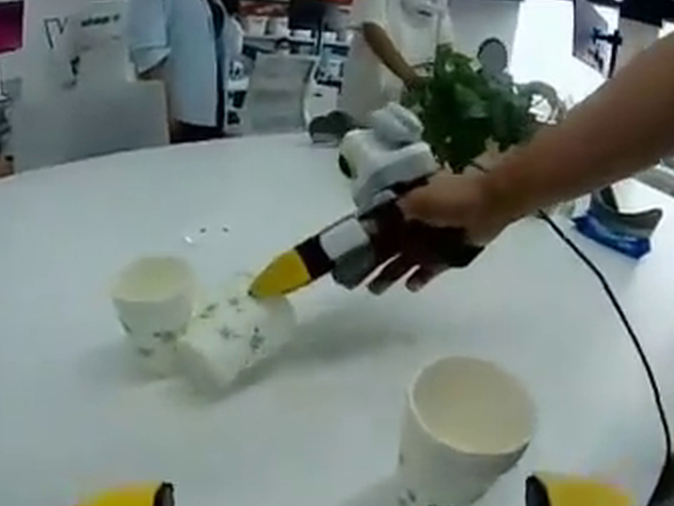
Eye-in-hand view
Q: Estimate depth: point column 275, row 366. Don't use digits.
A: Thirty-six centimetres.
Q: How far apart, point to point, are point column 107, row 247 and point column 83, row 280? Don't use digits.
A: Nine centimetres.
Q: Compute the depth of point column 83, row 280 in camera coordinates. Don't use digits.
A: Forty-five centimetres.
